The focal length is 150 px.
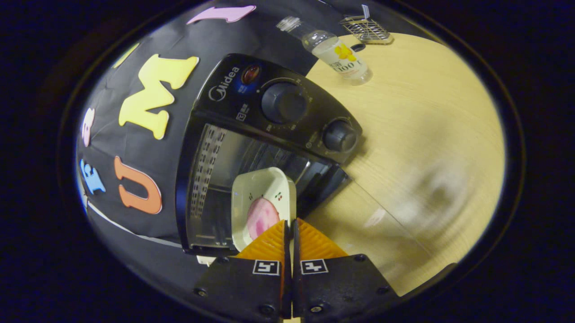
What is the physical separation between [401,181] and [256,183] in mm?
197

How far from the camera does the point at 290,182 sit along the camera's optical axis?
14.4 centimetres

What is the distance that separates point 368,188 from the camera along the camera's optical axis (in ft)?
0.552

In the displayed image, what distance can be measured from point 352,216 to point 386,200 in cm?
5.4

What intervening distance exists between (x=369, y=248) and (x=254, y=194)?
0.189m

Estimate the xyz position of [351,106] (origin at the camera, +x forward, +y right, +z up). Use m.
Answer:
(0.221, 0.113, 0.121)

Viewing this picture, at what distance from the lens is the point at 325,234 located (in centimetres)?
20.3

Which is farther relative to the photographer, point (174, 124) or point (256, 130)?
point (174, 124)

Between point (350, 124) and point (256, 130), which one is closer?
point (256, 130)

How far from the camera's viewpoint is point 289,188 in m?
0.141

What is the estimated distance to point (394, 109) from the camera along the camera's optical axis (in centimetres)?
15.3

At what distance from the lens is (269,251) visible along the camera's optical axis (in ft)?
0.268

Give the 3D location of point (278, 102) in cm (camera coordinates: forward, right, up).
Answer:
(8.7, -0.6, 4.8)

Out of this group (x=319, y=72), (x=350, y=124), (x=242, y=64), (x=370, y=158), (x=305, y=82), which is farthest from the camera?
(x=319, y=72)

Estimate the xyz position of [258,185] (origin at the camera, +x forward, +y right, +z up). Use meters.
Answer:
(0.199, -0.042, -0.033)

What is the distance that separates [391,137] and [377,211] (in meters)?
0.113

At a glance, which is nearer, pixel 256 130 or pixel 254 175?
pixel 256 130

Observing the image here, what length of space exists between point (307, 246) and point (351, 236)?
119 millimetres

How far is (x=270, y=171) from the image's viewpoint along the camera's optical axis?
17.0 cm

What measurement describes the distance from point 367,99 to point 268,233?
0.262 m

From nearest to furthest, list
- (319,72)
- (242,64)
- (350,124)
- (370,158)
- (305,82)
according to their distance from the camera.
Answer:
1. (242,64)
2. (305,82)
3. (350,124)
4. (370,158)
5. (319,72)

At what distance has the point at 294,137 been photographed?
0.388 ft

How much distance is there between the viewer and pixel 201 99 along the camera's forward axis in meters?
0.072
